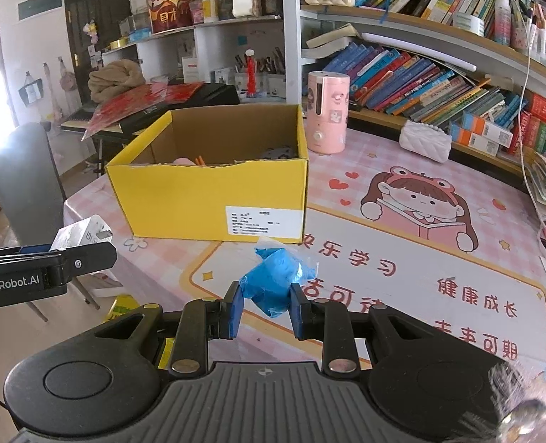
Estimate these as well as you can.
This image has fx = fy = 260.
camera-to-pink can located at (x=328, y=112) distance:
469 mm
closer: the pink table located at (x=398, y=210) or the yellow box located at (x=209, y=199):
The yellow box
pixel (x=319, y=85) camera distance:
439 mm
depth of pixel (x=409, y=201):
402 mm
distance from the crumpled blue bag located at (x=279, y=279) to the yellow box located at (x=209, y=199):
179 mm
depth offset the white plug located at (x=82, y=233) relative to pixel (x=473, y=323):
-66 mm
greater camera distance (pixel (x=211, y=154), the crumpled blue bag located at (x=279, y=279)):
Pixel (x=211, y=154)
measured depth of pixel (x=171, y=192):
289 mm
